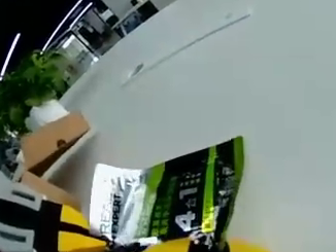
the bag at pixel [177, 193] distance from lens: 5.9 inches
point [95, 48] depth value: 223.1 inches
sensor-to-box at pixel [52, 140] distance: 11.1 inches
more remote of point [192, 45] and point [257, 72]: point [192, 45]
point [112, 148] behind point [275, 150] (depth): 6.6 inches
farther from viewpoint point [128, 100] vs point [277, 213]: point [128, 100]
